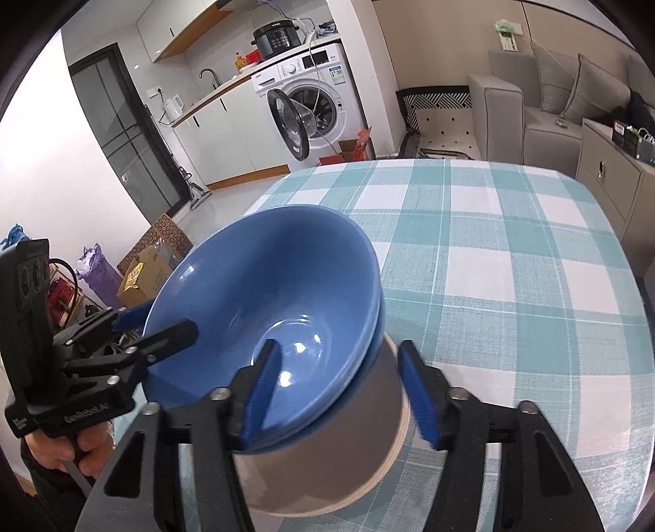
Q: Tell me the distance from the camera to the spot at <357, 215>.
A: 369 millimetres.
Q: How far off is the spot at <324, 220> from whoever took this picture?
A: 163 millimetres.
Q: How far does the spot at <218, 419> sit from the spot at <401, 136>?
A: 1791 millimetres.
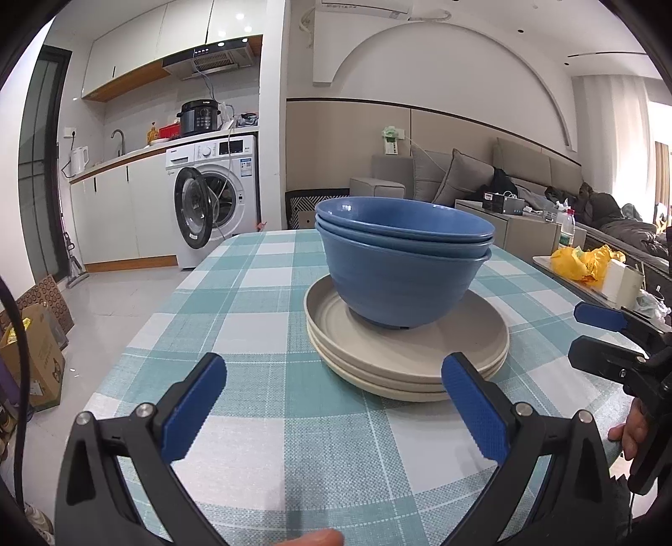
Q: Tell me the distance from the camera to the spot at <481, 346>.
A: 202 millimetres.
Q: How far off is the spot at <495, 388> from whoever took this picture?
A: 74 millimetres.
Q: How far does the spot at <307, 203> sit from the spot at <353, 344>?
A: 1951 millimetres.
